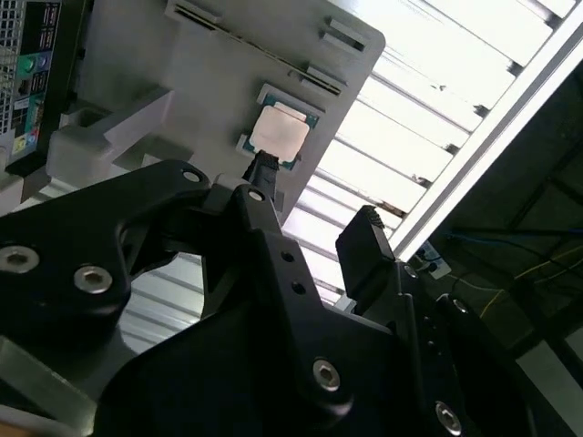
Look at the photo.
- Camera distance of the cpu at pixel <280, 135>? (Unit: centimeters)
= 30.9
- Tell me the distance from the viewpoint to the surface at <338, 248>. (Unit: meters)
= 0.159
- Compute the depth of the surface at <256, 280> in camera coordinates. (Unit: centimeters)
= 8.5
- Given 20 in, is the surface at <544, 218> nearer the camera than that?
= no
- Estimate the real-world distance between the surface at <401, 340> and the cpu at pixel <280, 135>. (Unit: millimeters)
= 245
